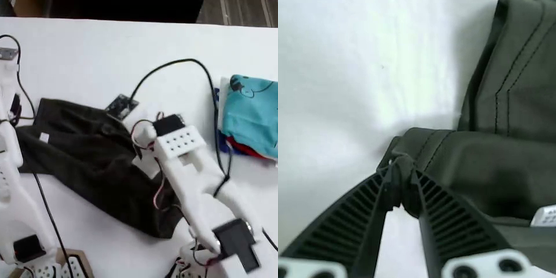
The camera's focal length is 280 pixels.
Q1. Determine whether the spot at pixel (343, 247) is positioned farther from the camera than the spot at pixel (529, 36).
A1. no

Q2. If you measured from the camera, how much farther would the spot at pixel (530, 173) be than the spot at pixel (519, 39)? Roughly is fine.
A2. roughly 2 centimetres

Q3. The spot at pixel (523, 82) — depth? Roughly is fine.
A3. roughly 13 centimetres

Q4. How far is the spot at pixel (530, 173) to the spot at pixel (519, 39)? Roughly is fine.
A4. roughly 7 centimetres

